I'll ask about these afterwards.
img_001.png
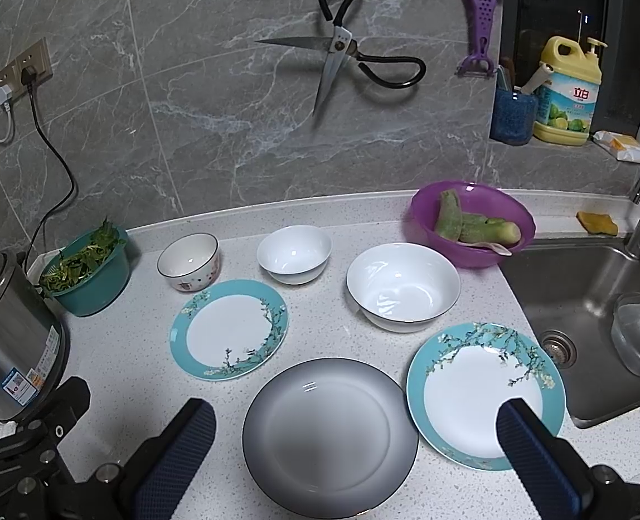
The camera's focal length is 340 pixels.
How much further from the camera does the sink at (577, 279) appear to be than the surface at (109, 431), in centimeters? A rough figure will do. 30 cm
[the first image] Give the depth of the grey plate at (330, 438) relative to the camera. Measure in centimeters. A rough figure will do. 35 cm
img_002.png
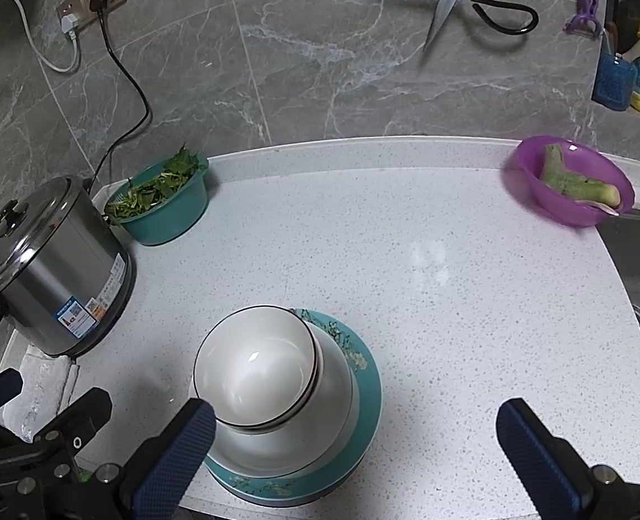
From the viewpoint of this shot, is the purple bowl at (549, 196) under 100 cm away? Yes
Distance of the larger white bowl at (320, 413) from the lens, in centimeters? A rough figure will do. 26 cm
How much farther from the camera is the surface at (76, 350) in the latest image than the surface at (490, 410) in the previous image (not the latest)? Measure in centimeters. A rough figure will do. 9 cm
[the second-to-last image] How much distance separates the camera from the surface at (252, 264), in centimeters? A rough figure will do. 60 cm
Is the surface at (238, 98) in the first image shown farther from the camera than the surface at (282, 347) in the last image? Yes
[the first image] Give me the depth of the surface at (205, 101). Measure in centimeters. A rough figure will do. 51 cm
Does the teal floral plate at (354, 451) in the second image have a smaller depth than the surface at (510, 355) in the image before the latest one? Yes
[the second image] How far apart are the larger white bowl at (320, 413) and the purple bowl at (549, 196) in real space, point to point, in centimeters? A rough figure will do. 44 cm
